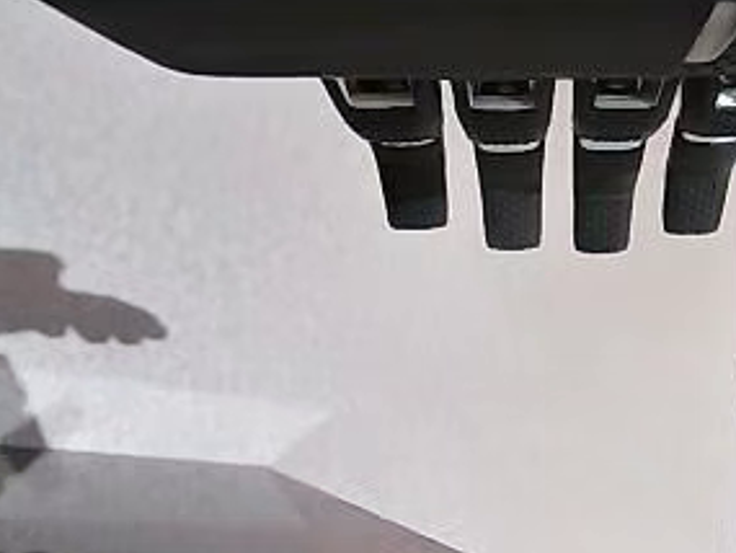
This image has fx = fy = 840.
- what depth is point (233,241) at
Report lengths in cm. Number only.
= 77.6
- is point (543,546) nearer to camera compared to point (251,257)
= No.
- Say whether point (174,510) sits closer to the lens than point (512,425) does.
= Yes.
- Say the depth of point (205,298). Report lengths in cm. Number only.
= 75.5
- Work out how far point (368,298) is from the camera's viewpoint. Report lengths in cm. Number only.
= 84.1
